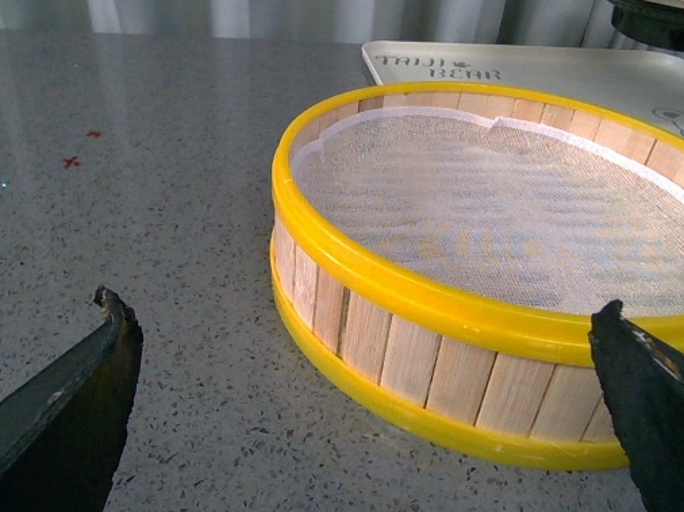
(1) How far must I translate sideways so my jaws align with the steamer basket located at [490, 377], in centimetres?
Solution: right 4.9 centimetres
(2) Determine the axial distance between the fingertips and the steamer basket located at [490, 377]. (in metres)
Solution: 0.048 metres
